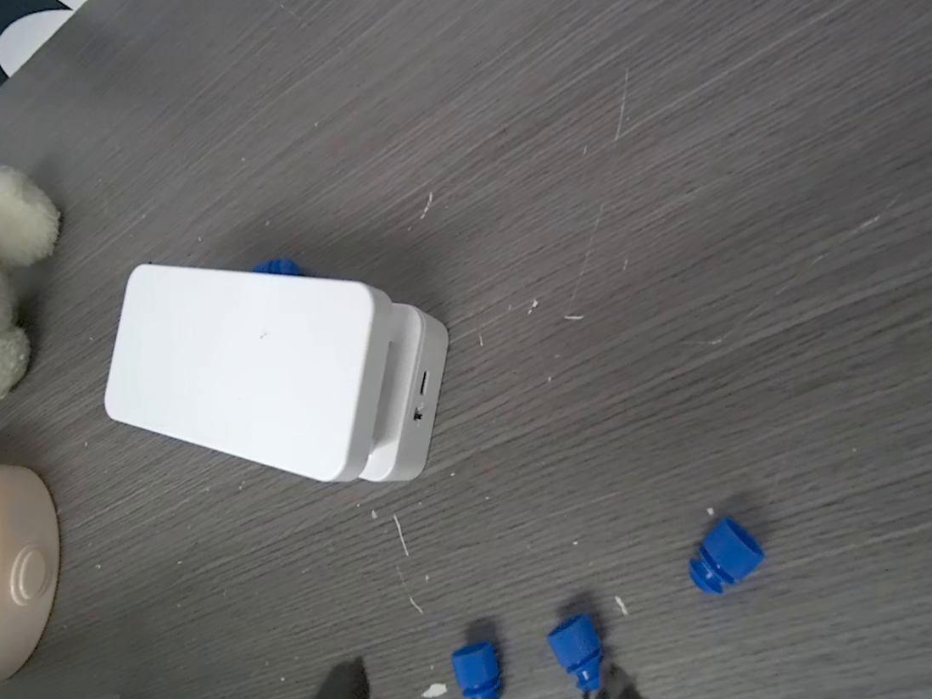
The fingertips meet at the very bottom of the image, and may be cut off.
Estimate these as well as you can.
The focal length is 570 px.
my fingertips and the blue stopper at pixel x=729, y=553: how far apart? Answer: ~10.8 cm
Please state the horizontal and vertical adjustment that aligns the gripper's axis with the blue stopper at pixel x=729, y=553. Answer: 7.1 cm right and 4.0 cm down
